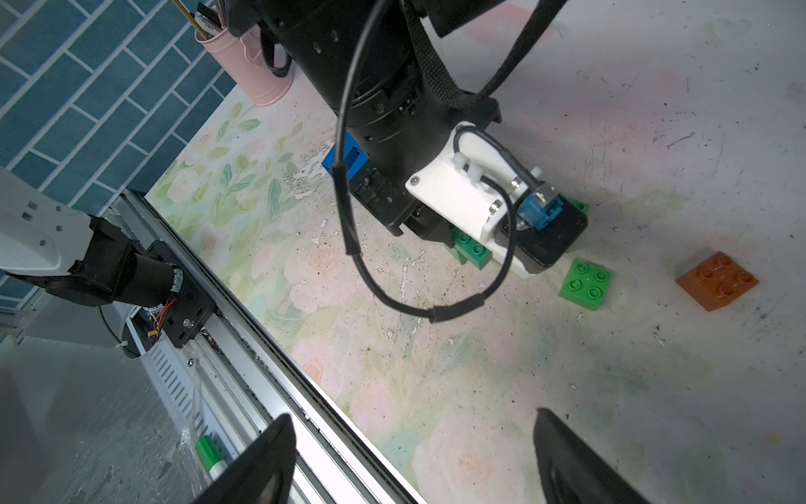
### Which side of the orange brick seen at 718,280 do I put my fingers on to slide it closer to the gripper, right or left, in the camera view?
right

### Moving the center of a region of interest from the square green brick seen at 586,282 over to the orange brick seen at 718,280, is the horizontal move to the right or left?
right

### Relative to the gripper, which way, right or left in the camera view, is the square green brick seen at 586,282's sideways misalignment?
right

